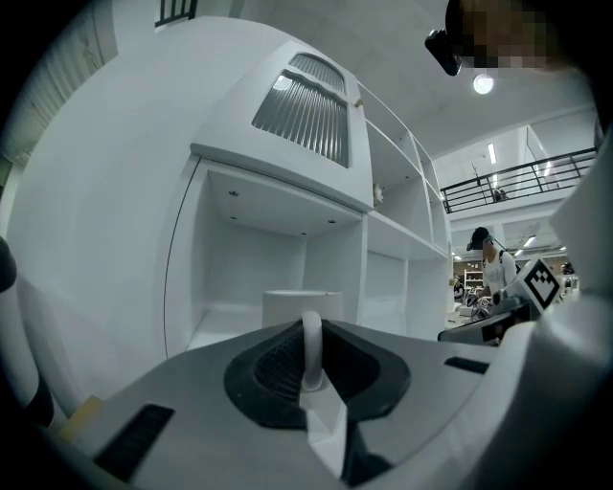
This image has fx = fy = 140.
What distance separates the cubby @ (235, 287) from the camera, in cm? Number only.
34.6
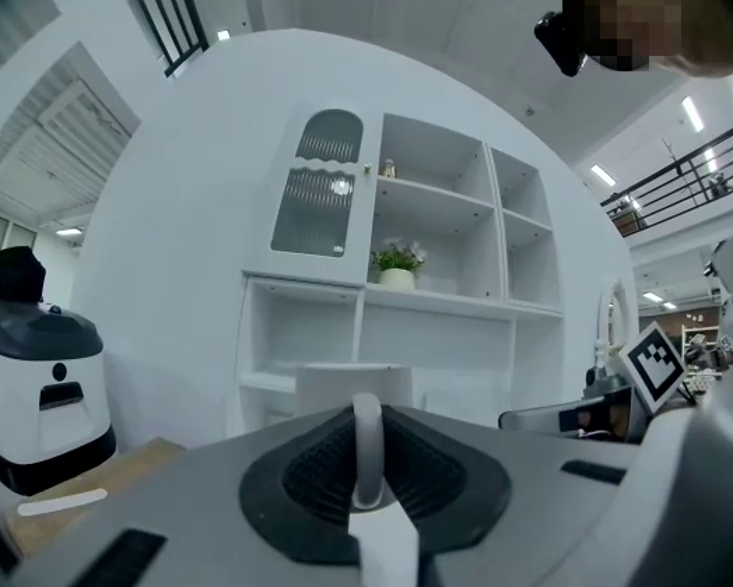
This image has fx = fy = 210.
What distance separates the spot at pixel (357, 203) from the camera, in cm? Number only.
51.6
